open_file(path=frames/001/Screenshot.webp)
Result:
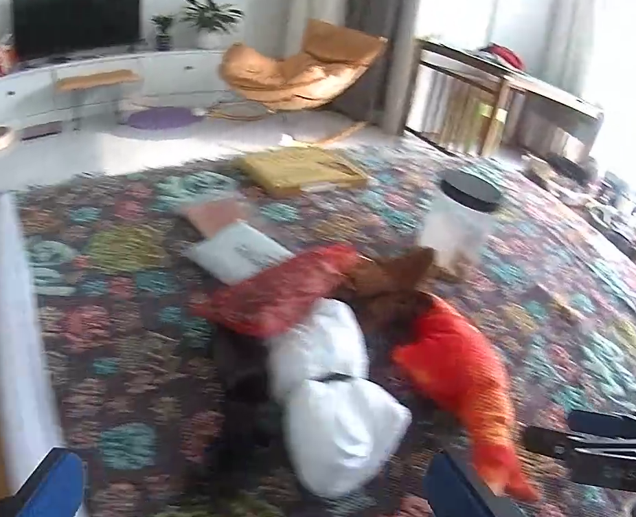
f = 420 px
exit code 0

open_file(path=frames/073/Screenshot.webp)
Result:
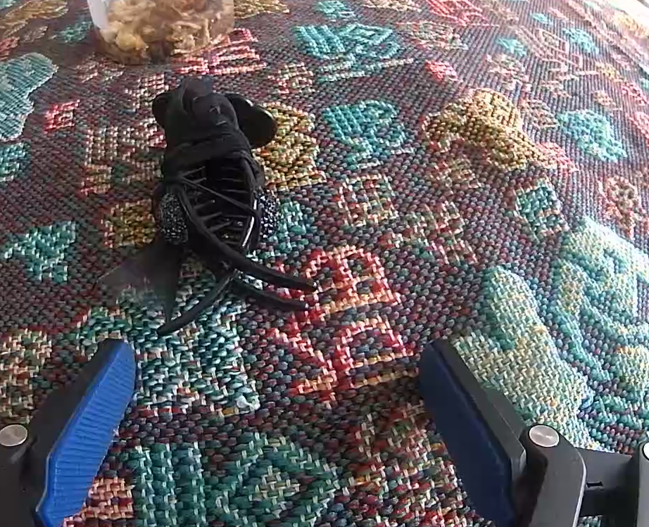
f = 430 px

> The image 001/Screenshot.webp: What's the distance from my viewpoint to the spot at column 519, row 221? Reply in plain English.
In camera coordinates, the spot at column 519, row 221 has a depth of 29.8 in.
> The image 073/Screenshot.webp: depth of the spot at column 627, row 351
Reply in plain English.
Looking through the camera, the spot at column 627, row 351 is about 5.0 in away.
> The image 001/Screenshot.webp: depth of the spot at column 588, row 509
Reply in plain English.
Looking through the camera, the spot at column 588, row 509 is about 11.1 in away.
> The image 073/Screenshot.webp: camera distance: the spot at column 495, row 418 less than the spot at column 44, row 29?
Yes
